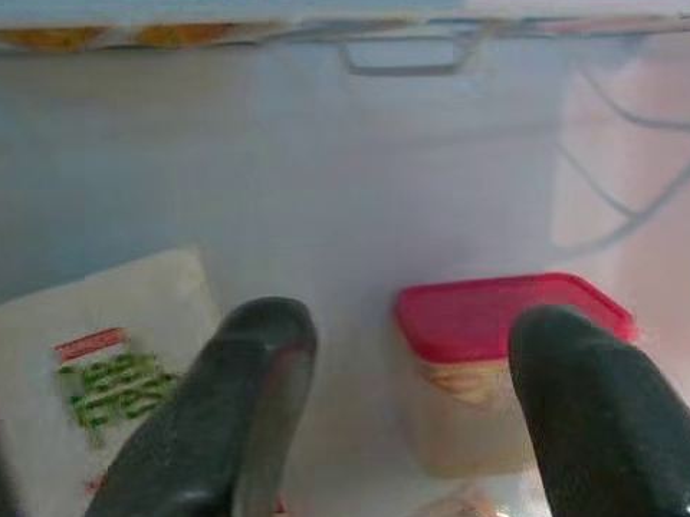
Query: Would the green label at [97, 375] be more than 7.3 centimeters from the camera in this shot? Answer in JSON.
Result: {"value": true}
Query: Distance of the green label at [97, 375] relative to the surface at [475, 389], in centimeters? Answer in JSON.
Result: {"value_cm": 15.5}
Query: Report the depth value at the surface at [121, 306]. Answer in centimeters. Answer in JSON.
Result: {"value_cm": 17.8}
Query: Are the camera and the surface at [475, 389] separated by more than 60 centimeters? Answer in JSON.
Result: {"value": false}
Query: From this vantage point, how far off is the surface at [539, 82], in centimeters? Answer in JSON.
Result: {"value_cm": 29.7}
